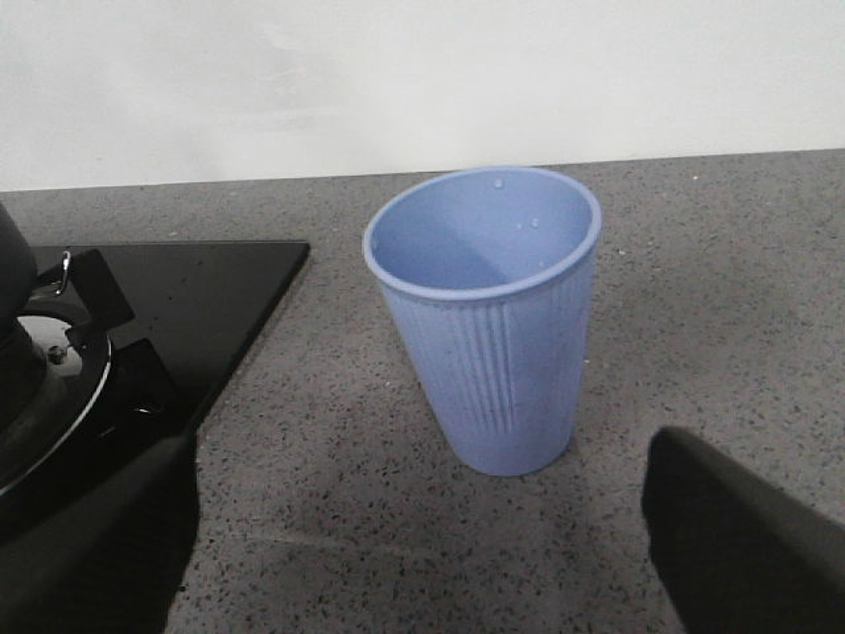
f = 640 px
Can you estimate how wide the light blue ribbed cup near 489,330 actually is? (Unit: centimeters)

roughly 7.0 centimeters

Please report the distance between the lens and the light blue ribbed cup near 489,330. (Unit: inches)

roughly 7.8 inches

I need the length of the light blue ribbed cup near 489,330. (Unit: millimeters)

roughly 116 millimeters

